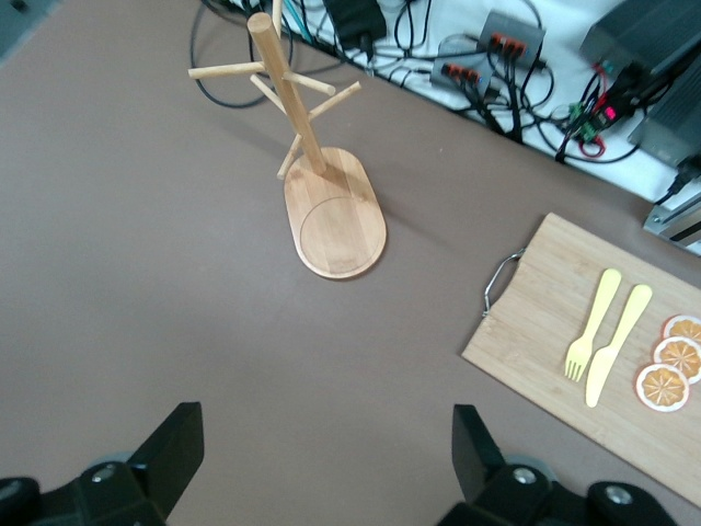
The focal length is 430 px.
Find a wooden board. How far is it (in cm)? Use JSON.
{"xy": [519, 344], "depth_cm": 55.2}
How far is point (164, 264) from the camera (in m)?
0.665
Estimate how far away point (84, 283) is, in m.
0.673
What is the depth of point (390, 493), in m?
0.537
